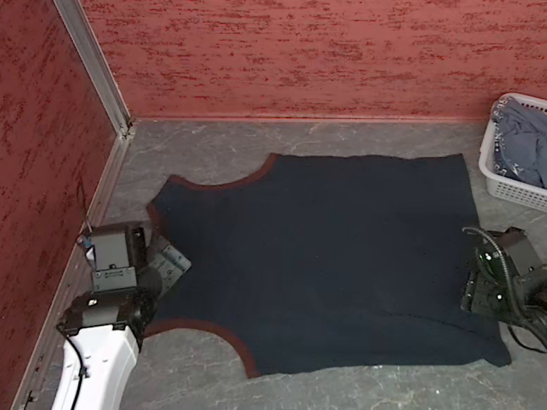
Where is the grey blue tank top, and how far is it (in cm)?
(528, 146), 103.7 cm
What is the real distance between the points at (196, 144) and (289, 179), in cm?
25.5
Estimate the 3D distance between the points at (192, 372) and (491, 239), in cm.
55.0
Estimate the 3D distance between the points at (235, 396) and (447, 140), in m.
0.72
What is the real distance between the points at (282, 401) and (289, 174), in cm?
47.4
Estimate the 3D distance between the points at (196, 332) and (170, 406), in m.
0.12
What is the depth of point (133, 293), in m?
0.58
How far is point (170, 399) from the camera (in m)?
0.83
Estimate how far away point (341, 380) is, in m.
0.85
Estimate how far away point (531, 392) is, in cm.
84.5
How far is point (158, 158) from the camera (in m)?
1.17
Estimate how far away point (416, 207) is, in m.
1.08
